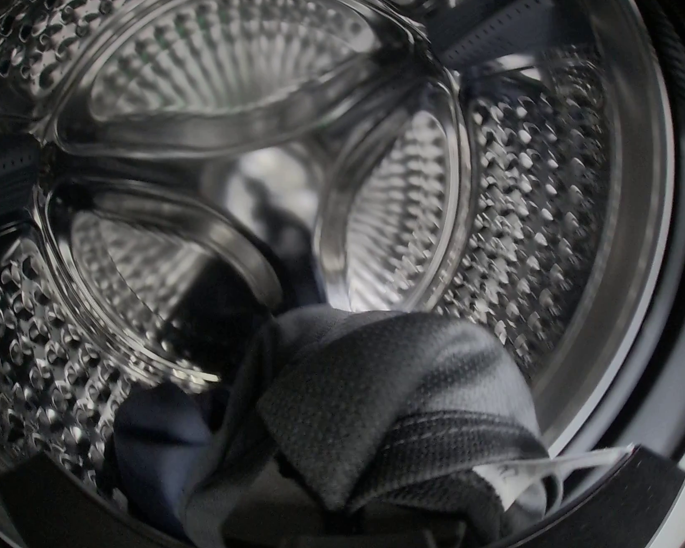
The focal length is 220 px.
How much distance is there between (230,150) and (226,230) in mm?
65

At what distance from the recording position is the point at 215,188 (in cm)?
15.2

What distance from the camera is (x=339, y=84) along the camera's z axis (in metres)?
0.159

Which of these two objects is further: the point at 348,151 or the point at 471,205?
the point at 471,205

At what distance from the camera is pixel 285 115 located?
150 mm

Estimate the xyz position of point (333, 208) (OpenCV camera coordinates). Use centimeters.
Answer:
(-0.8, -5.9, 19.1)

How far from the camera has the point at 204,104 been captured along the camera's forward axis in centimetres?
13.0

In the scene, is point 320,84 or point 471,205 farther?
point 471,205

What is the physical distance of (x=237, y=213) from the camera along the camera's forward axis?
0.537 feet

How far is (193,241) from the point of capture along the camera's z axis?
0.163 metres

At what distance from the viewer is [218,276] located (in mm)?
186

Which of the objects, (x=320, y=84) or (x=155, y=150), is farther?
(x=320, y=84)

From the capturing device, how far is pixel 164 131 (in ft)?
0.407

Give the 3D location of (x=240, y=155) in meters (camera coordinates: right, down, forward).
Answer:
(-0.079, -0.094, 0.148)

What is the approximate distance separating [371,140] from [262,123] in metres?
0.098

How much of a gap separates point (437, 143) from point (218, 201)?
25.6cm

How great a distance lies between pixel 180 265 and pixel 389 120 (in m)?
0.248
